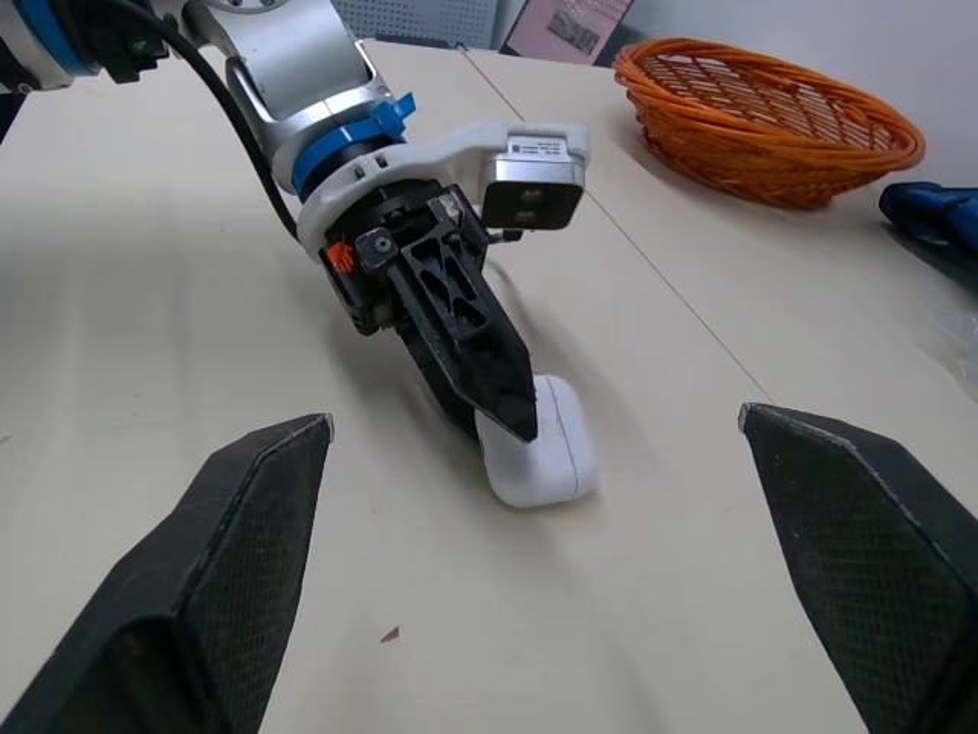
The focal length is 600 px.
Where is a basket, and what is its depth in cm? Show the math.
Location: (755, 126)
Endpoints: (616, 80), (890, 172)
Size in the image = √((890 - 616)² + (172 - 80)²) = 289 px
Actual size ≈ 22.6 cm
Distance = focal length × actual size / size in the image = 600 × 22.6 / 289 = 46.9 cm
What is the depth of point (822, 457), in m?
0.081
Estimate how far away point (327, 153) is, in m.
0.216
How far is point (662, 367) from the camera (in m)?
0.313
